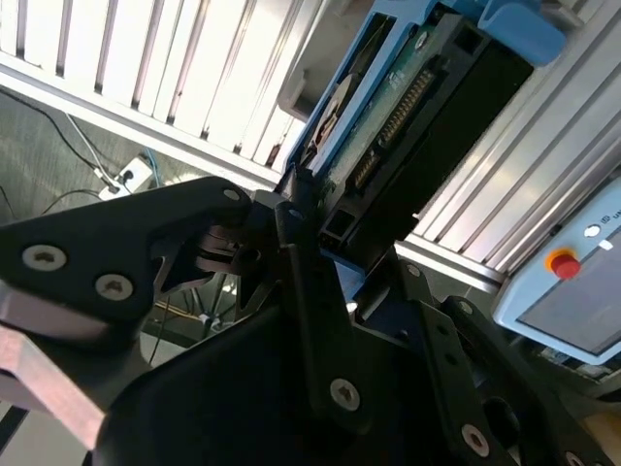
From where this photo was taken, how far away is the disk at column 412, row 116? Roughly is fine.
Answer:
10 cm
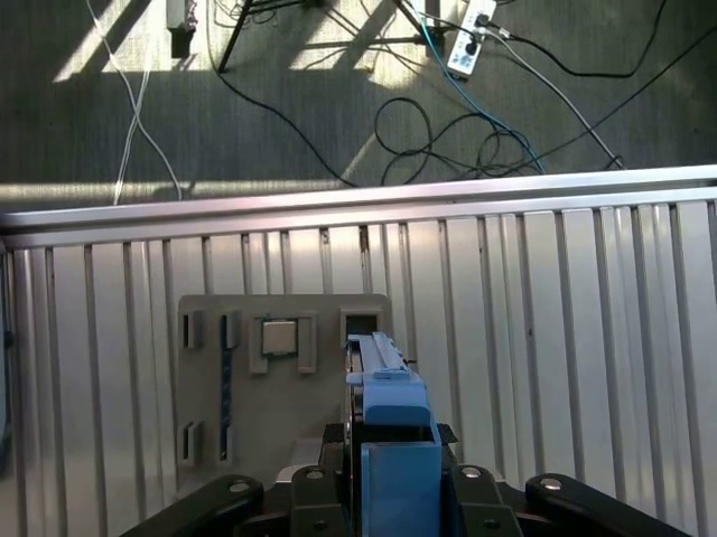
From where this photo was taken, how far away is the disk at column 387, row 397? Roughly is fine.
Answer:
13 cm
